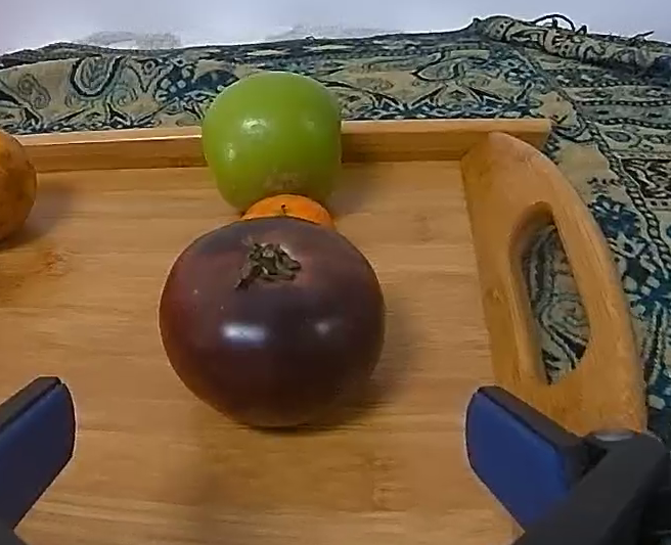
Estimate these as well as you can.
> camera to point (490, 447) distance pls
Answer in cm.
approx. 12.6 centimeters
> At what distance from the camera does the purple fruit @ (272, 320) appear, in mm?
approx. 201 millimeters
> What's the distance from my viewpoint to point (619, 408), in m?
approx. 0.182 meters
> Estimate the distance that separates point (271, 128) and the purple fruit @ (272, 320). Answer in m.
approx. 0.107 meters
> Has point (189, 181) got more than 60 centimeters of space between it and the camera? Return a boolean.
false
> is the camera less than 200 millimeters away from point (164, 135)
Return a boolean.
false
